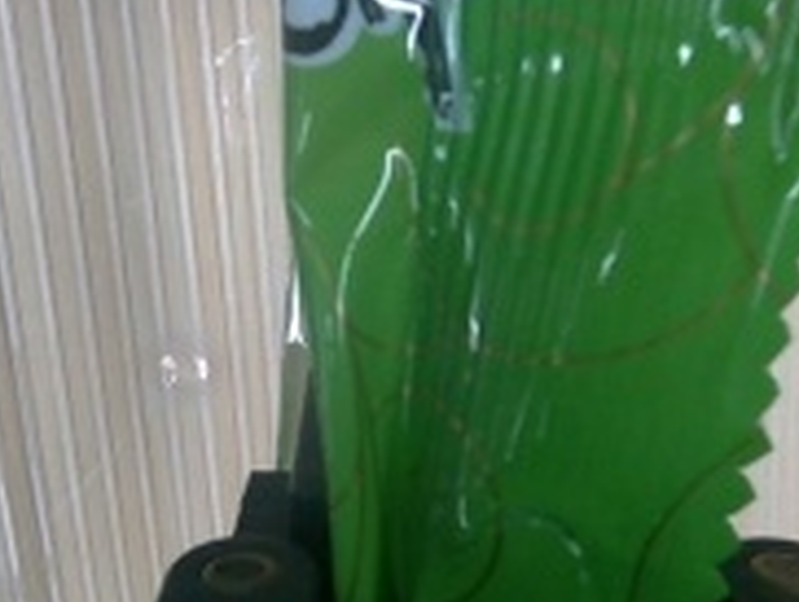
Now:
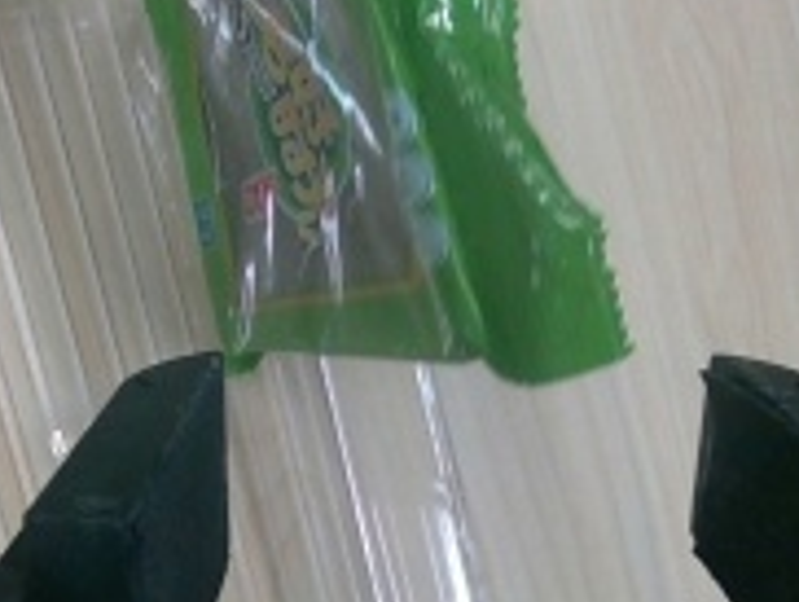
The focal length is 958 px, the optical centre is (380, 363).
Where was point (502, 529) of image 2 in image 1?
hidden
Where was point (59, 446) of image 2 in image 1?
[169, 369]
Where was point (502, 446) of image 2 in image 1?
hidden
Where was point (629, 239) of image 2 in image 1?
hidden
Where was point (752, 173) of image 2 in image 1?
out of view
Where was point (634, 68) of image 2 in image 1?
out of view
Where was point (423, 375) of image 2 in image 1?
hidden
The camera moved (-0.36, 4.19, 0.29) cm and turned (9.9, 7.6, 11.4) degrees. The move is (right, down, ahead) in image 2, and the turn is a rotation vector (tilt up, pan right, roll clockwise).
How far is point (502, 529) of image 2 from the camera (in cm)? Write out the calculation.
In image 1: hidden, so can't triangulate
Estimated depth ≈ 30.9 cm
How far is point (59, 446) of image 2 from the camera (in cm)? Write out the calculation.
In image 1: (169, 369)
Lens distortion: small
Without the rotation = (169, 369) rotated by (-9.9, -7.6, -11.4) degrees = (48, 597)
Shift in y = 597 − 446 = 151 px
Pixels from centre = 597 − 363 = 234 px
Depth = (focal length × move down − pixels from centre × move ahead) / shift = (958 × 4.19 − 234 × 0.29) / 151 = (4014.02 − 67.86) / 151 = 3946.16 / 151 = 26.1 cm
